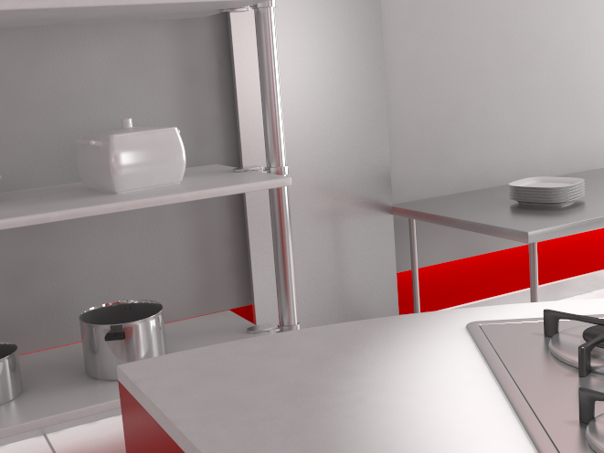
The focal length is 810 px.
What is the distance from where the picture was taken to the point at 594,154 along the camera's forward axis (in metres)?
3.63

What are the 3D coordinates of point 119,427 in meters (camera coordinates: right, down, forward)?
(-0.66, 0.72, 2.90)

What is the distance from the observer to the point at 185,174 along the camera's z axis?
247cm

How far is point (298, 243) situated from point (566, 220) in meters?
0.89

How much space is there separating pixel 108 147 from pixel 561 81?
2142mm

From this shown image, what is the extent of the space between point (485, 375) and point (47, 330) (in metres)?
1.95

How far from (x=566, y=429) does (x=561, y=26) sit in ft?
9.85

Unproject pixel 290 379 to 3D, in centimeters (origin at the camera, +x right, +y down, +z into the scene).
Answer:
(-1, 17, 91)

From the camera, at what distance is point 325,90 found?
9.34 ft

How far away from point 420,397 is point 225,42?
6.79 feet

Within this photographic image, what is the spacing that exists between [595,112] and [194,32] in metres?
1.89

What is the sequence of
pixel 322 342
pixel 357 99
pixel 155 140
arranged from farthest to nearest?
pixel 357 99 → pixel 155 140 → pixel 322 342

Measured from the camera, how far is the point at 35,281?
2514 millimetres

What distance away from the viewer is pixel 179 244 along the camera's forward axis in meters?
2.73

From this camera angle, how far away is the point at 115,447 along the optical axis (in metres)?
2.75

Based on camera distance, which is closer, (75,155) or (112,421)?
(75,155)

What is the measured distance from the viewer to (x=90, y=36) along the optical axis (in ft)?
8.17

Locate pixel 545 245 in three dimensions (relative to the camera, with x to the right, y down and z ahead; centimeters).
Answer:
(117, 9, 397)

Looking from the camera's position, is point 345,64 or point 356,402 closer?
point 356,402

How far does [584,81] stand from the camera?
3539mm

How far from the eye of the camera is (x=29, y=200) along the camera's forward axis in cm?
217

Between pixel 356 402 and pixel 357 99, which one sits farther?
pixel 357 99

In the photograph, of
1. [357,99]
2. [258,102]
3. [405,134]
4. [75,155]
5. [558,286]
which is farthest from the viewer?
[558,286]
